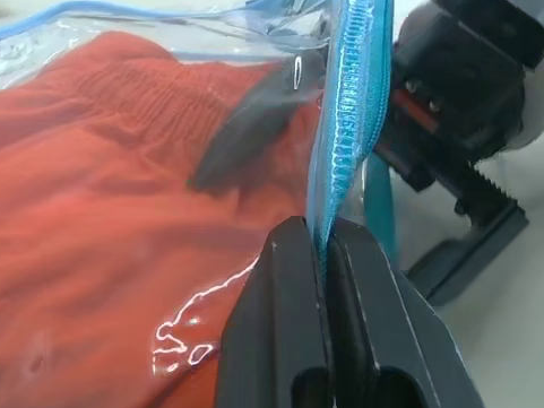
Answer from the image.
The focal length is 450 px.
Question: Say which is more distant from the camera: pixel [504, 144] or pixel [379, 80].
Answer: Pixel [504, 144] is more distant.

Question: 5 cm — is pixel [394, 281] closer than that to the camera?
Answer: No.

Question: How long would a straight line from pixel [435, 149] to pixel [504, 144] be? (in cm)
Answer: Somewhere around 2.4 cm.

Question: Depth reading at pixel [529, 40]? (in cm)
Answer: It's roughly 12.0 cm from the lens.

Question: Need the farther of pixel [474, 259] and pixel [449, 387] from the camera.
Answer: Pixel [474, 259] is more distant.

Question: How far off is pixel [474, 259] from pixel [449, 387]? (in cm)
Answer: About 11.7 cm, straight-line.

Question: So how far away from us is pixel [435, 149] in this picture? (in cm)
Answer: 16.7 cm from the camera.

